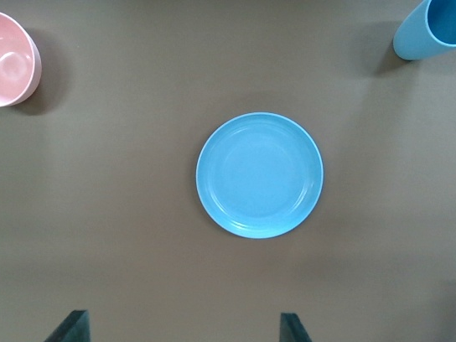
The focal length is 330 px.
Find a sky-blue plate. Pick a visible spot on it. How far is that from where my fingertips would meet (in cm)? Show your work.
Where the fingertips would meet: at (187, 320), depth ≈ 16.4 cm
Sky-blue plate: at (260, 175), depth ≈ 53.0 cm
Forward = object depth - fingertip depth = 53.0 - 16.4 = 36.6 cm
Right of the fingertips ≈ 9.4 cm
Down from the fingertips ≈ -10.4 cm
Distance = √(forward² + right² + down²) = √(36.6² + 9.4² + (-10.4)²) = 39.2 cm
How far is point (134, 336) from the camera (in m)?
0.59
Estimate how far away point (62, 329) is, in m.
0.13
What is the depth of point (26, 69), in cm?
51.4
